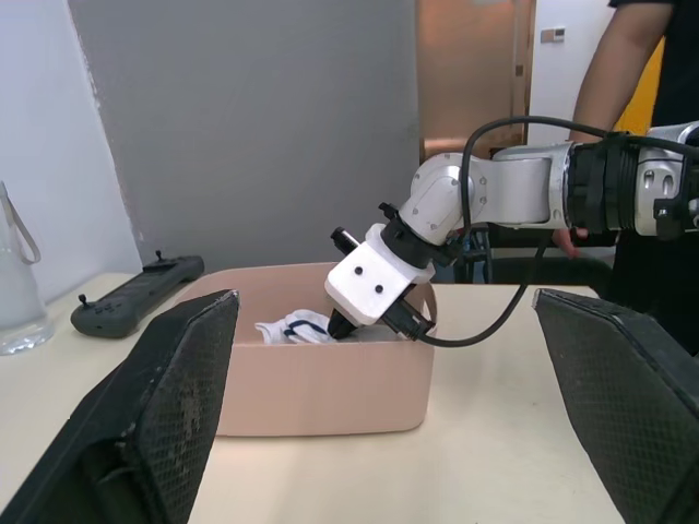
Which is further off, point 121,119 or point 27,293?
point 121,119
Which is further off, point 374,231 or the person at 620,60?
person at 620,60
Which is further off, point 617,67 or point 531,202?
point 617,67
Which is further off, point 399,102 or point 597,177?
point 399,102
